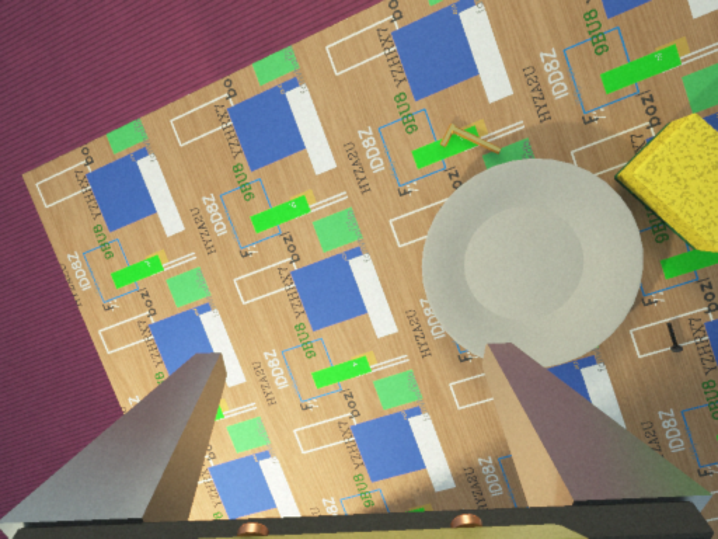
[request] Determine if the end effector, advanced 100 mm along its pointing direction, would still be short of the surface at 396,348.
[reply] yes
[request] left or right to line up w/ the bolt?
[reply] right
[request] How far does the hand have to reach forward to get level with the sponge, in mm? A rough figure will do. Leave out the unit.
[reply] 240
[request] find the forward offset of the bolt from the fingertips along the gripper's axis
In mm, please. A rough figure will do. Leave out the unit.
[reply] 204
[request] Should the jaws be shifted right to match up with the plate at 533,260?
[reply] yes
